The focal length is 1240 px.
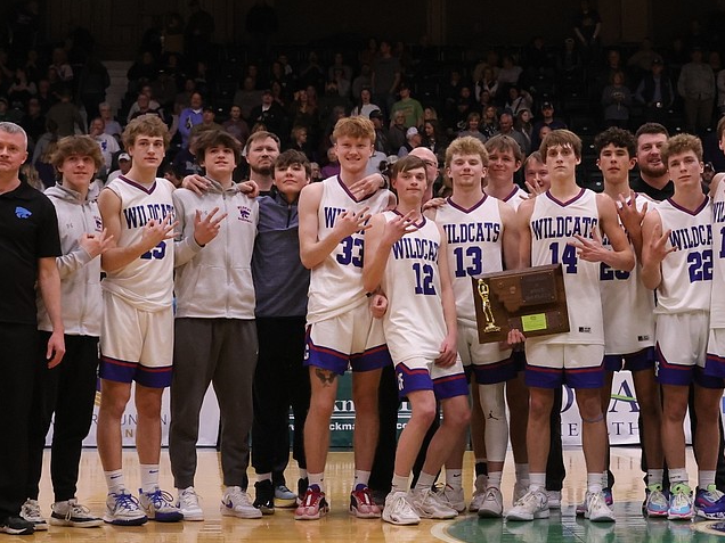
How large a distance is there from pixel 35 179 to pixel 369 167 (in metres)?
10.0

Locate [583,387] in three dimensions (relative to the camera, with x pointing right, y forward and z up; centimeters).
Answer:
(125, 696, -66)

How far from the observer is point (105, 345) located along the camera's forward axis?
717cm

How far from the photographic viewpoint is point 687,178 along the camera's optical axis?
713 cm

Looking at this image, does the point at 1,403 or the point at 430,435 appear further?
the point at 430,435

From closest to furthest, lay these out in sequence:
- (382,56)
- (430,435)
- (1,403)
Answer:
(1,403) < (430,435) < (382,56)

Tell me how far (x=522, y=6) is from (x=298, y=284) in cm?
1869

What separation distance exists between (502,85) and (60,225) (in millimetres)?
15274

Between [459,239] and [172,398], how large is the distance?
1934mm

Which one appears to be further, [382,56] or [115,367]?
[382,56]

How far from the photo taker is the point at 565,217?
7.10 metres

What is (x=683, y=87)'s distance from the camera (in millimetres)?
21445

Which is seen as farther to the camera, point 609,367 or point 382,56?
point 382,56

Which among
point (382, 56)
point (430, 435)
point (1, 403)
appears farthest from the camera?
point (382, 56)

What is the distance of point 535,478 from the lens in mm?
7070

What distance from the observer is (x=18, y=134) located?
687cm

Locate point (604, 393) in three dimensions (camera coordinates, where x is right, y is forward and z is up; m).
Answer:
(1.41, 7.10, -0.71)

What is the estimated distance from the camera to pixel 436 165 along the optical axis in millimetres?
7623

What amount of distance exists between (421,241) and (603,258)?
1056 mm

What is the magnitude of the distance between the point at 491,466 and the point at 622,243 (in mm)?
1544

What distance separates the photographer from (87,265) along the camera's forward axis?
23.6 ft

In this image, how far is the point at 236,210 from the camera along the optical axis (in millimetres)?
7516

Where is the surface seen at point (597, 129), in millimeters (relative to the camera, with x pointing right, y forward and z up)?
(4059, 21182, 2462)
